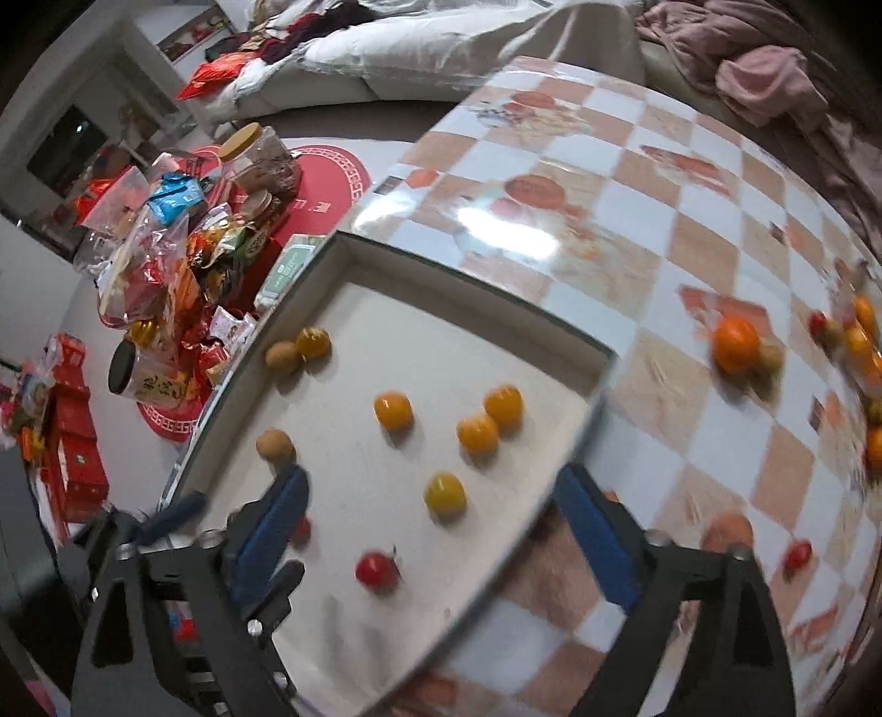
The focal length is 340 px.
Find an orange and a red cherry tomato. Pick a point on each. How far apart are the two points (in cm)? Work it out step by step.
Orange: at (476, 432), depth ≈ 17.8 cm
Red cherry tomato: at (375, 571), depth ≈ 16.5 cm
Gap in the image plane ≈ 9.6 cm
Depth gap = 17.8 − 16.5 = 1.3 cm
Total distance = √(gap in the image plane² + depth gap²) = √(9.6² + 1.3²) = 9.7 cm
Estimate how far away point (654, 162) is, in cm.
22.4
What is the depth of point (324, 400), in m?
0.23
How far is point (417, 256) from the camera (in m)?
0.21
